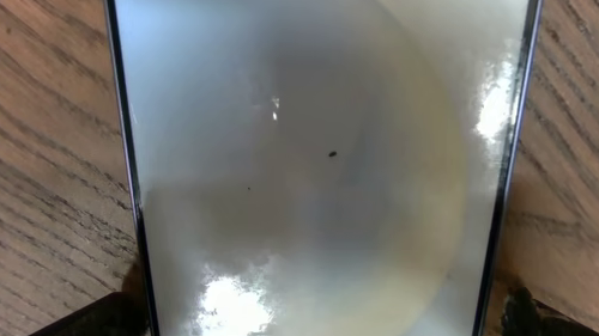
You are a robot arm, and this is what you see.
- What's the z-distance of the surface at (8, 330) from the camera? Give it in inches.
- 4.1in
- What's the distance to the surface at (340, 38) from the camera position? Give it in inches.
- 3.0in
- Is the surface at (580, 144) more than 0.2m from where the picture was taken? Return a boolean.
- false
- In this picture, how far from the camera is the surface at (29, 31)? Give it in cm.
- 8.3cm
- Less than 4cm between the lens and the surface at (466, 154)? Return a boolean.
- false
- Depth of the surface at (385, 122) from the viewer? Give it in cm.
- 8.0cm
